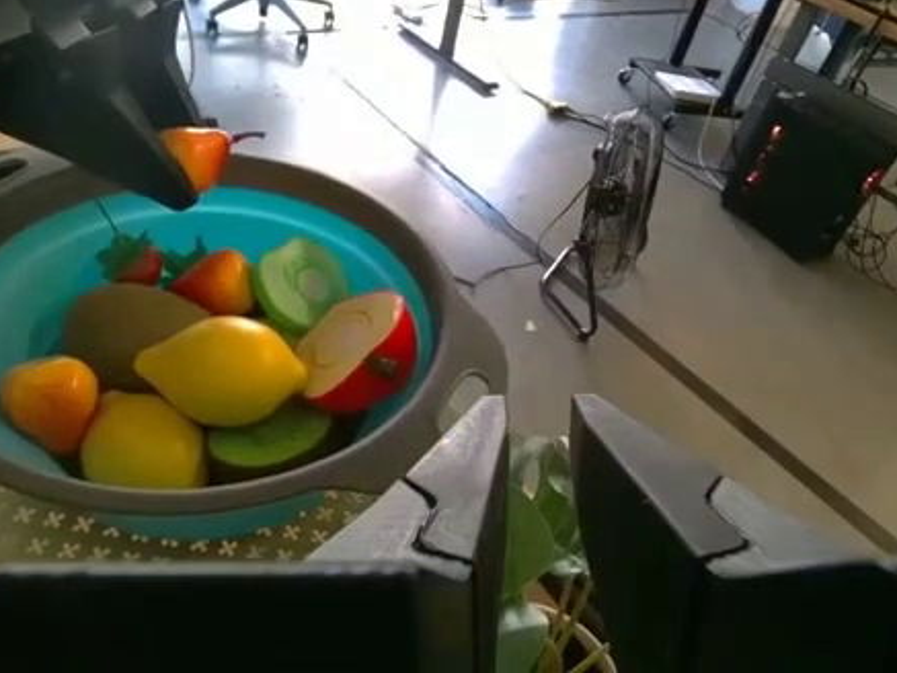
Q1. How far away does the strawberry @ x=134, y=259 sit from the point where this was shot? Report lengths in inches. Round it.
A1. 12

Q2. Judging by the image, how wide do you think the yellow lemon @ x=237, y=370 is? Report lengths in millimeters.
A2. 47

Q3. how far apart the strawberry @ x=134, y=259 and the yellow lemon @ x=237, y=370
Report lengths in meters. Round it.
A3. 0.10

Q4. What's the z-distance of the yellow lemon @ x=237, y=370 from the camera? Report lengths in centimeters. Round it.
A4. 25

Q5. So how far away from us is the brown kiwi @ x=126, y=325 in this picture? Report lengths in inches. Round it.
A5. 11

